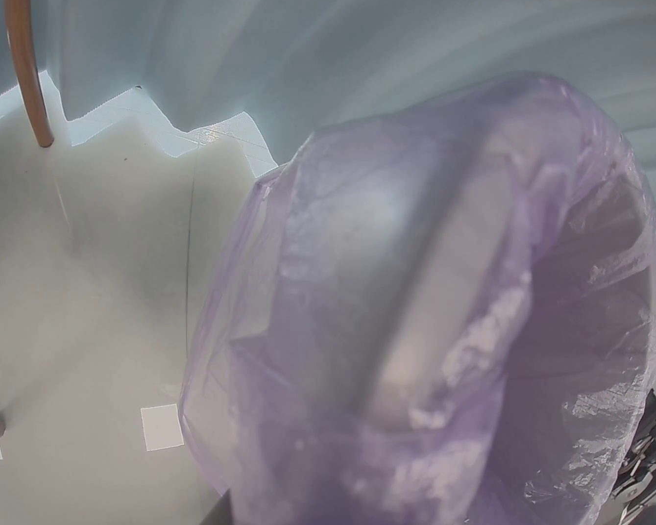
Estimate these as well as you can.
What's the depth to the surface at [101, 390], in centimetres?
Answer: 25.5 centimetres
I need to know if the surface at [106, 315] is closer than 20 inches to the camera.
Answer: yes
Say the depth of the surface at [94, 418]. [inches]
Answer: 9.2 inches
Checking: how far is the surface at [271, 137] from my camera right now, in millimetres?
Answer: 533 millimetres
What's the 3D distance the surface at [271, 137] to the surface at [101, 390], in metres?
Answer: 0.579 metres
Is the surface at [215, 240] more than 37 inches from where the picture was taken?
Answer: no
